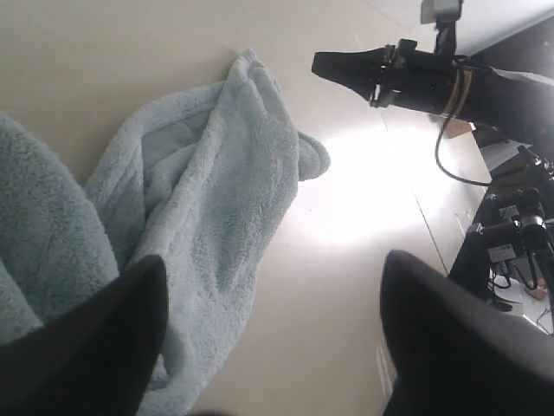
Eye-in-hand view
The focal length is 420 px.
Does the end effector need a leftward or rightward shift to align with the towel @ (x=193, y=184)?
left

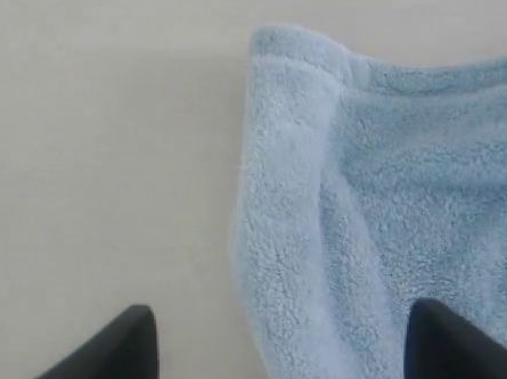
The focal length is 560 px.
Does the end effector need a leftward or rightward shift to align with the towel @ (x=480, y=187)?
right

